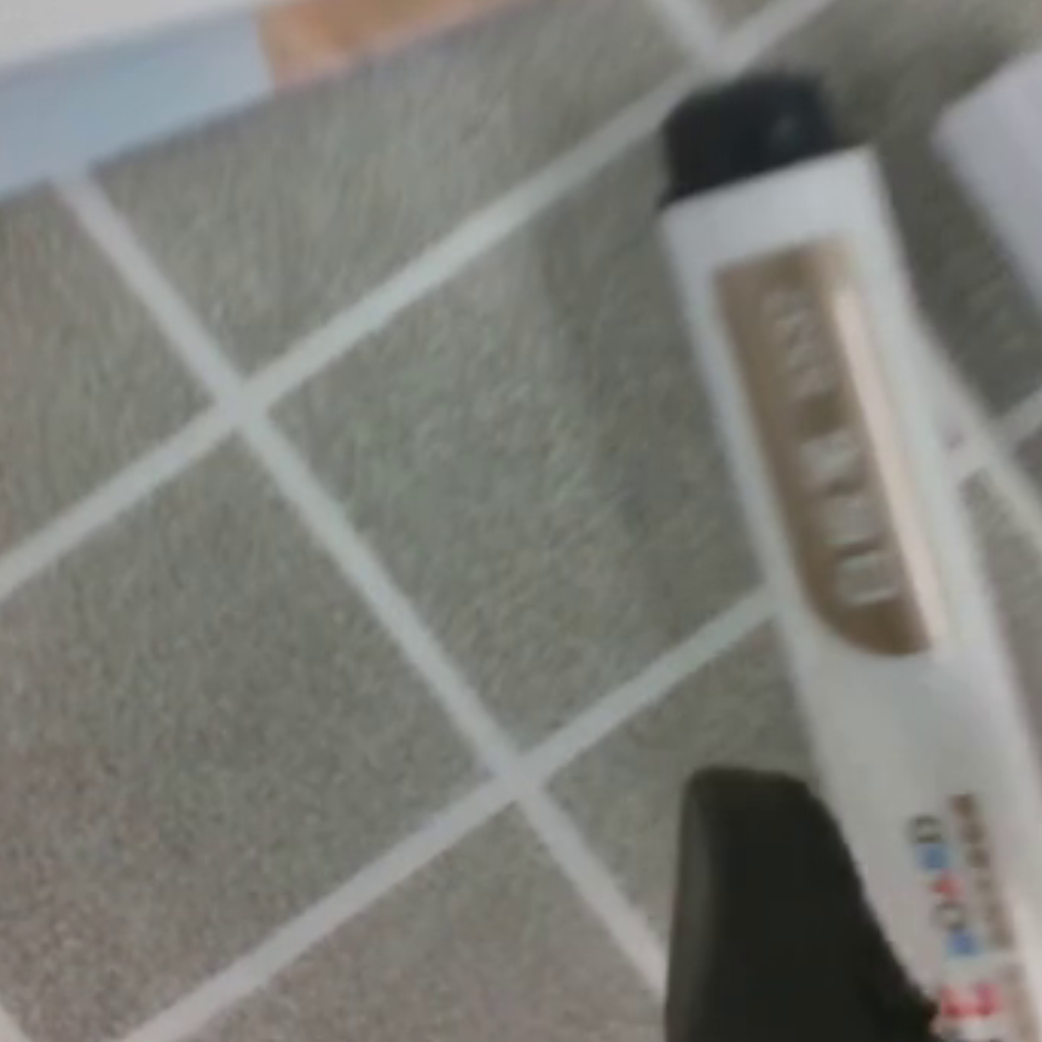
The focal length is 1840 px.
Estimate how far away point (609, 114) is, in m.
0.150
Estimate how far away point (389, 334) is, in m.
0.151
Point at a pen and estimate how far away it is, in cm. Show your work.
Location: (893, 655)
Edges: (799, 700), (1001, 639)
Span in the image = √((1001 − 799)² + (700 − 639)²) = 211 px
Actual span ≈ 1.6 cm
Distance from the camera = focal length × actual span / span in the image = 1840 × 1.6 / 211 = 14.0 cm
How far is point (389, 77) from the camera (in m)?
0.150
